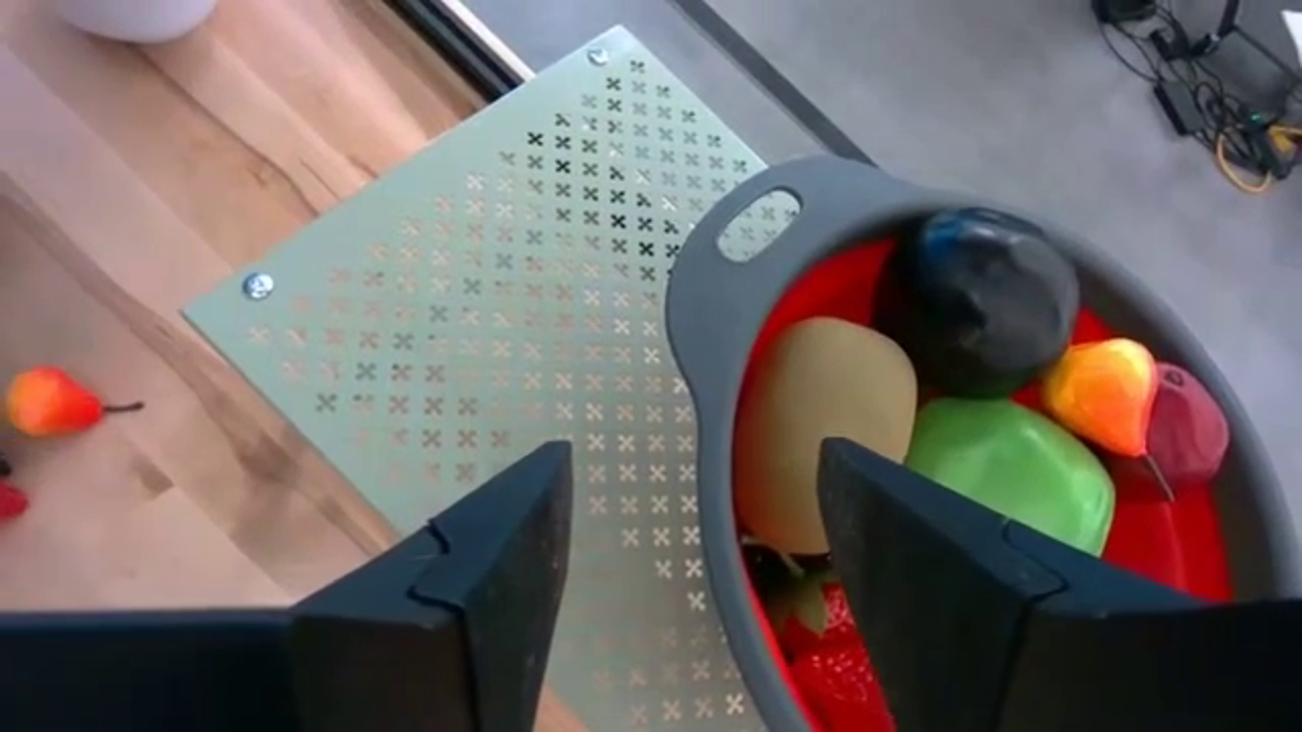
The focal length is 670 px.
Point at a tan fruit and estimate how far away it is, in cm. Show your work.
Location: (835, 383)
Endpoints: (783, 549), (858, 325)
Size in the image = √((858 - 783)² + (549 - 325)²) = 236 px
Real size ≈ 6.9 cm
Depth = focal length × real size / size in the image = 670 × 6.9 / 236 = 19.6 cm
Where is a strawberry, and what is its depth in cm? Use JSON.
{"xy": [835, 678], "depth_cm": 18.1}
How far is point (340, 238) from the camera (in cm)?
23.5
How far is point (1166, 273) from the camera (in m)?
1.895
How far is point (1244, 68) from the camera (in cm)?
227.6
